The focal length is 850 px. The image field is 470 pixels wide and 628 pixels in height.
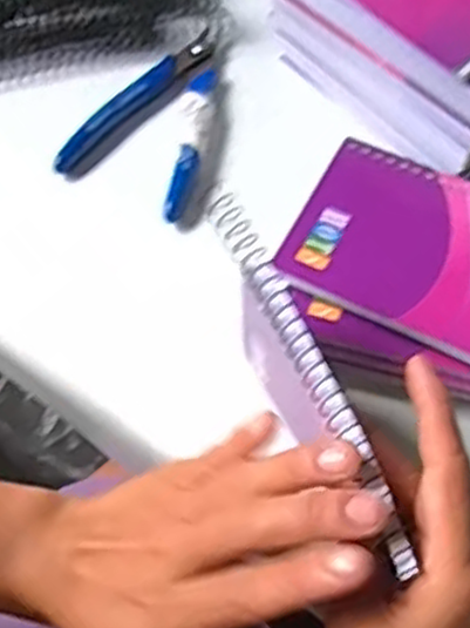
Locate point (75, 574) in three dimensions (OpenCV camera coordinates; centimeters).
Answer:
(-6.0, 9.8, 32.0)

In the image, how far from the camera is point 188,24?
485 millimetres

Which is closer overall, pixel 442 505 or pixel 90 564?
pixel 442 505

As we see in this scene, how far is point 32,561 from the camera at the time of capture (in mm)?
328

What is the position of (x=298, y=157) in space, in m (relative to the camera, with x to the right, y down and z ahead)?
(0.035, -0.082, 0.459)

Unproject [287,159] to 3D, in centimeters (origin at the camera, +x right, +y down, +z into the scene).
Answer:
(2.9, -8.1, 45.6)

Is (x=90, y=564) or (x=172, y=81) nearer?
(x=90, y=564)

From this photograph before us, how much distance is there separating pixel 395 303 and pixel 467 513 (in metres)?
0.11

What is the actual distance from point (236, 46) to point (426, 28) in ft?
0.50

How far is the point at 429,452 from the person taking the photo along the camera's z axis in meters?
0.28

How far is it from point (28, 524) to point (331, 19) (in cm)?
25.7

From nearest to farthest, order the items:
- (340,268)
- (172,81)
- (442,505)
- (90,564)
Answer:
1. (442,505)
2. (90,564)
3. (340,268)
4. (172,81)

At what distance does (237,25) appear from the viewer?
488mm

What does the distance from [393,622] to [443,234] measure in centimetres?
17.3

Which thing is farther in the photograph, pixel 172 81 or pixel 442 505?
pixel 172 81

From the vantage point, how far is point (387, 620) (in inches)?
10.57

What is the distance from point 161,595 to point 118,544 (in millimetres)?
30

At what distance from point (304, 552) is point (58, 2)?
353 millimetres

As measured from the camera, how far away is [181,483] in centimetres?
31.1

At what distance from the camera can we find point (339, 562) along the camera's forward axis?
25.7 cm

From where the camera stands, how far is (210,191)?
0.43m

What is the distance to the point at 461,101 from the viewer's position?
1.156 feet

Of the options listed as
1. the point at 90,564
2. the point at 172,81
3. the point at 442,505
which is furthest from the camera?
the point at 172,81
